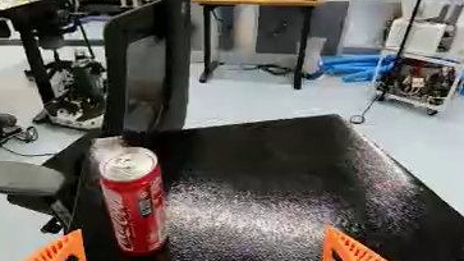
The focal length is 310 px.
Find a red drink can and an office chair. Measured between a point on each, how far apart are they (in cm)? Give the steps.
Red drink can: pixel (132, 198), depth ≈ 28.3 cm
Office chair: pixel (146, 58), depth ≈ 65.7 cm
Difference across the image ≈ 27.4 cm
Depth difference = 65.7 - 28.3 = 37.4 cm
Straight-line distance = √(difference across the image² + depth difference²) = √(27.4² + 37.4²) = 46.4 cm
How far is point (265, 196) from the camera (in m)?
0.41
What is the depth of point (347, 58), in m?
2.99
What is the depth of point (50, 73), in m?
2.72
